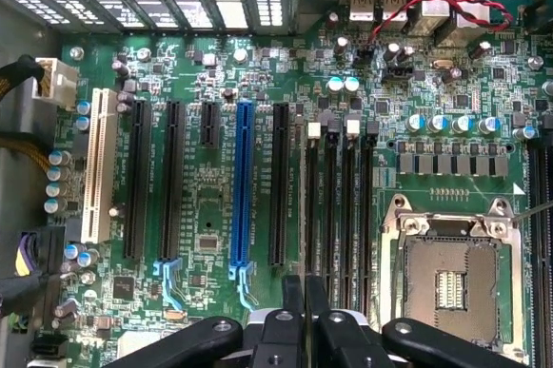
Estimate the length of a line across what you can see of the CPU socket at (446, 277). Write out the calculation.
Physical size ≈ 7.7 cm
Opposite edges: (381, 275), (522, 280)
Size in pixels = sqrt((522 - 381)^2 + (280 - 275)^2) = 141 px
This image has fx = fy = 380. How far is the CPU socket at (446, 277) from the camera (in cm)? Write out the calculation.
Depth = focal length * physical size / size in pixels = 380 * 7.7 / 141 = 20.8 cm
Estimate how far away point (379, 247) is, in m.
0.208
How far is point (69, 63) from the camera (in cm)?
22.7
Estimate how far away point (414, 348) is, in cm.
9.8
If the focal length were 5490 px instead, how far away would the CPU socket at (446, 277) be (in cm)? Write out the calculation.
Depth = focal length * physical size / size in pixels = 5490 * 7.7 / 141 = 299.8 cm
